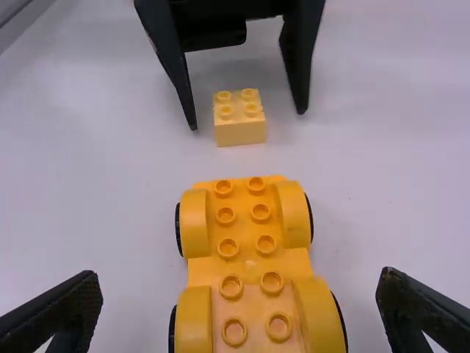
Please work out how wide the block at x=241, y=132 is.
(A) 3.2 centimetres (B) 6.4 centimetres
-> A
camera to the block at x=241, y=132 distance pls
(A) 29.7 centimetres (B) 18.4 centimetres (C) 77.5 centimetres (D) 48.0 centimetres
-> B
